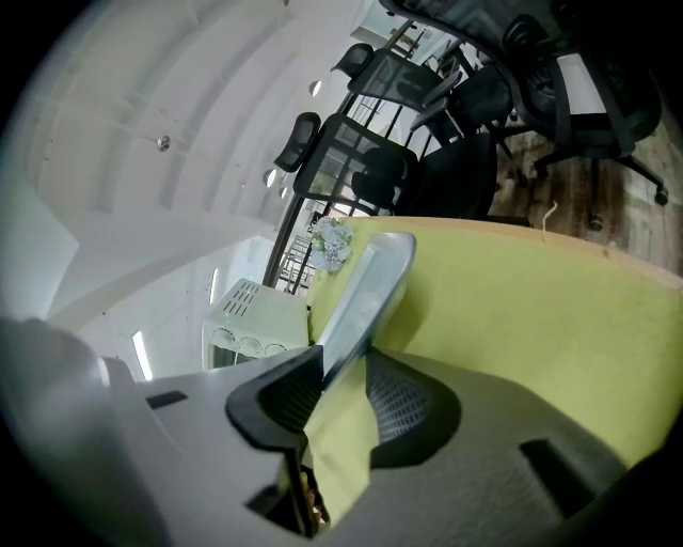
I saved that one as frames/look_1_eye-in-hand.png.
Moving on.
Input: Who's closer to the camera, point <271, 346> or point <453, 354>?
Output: point <453, 354>
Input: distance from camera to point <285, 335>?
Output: 0.363 meters
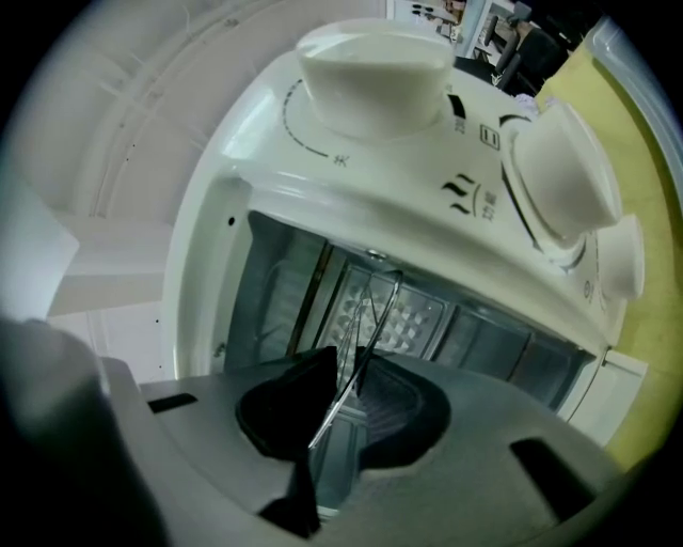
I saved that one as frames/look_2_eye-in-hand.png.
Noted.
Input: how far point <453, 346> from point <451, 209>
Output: 0.295 meters
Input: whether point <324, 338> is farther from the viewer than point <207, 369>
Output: yes
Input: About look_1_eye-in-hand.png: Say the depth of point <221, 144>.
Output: 2.497 meters
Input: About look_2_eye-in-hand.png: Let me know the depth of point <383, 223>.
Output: 0.039 meters
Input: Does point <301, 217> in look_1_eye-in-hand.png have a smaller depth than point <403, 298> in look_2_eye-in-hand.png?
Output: no
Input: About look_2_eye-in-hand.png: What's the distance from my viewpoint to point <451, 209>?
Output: 0.030 meters
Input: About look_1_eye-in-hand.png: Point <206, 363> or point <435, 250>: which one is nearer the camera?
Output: point <435, 250>
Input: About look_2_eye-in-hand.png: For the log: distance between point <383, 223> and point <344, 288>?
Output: 0.257 meters
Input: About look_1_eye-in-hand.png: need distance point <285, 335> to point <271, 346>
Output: 0.041 meters
